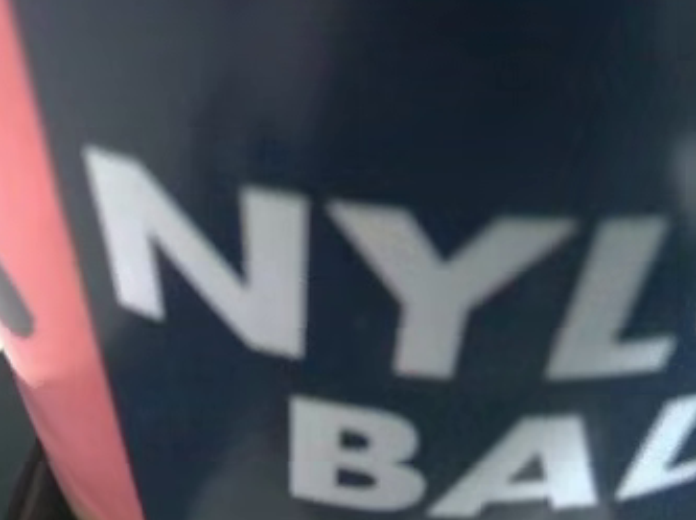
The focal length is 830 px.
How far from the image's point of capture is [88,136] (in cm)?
4.4

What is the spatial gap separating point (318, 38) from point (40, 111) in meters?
0.017

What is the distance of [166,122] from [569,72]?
20mm

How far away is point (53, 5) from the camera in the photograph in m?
0.040

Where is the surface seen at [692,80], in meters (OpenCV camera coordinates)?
(0.016, -0.008, 0.039)

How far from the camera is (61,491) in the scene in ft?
0.200

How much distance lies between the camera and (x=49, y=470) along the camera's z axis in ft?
0.198

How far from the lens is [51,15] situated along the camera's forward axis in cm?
4.0

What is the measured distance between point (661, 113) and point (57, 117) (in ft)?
0.100

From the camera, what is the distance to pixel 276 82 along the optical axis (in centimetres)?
3.9

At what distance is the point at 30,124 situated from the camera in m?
0.045

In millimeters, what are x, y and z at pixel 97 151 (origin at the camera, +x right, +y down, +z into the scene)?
(-14, -6, 44)

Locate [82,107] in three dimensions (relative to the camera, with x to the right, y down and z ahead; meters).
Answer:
(-0.014, -0.008, 0.043)

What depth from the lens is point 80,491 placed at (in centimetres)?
5.8

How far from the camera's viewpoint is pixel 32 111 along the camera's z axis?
0.044 metres
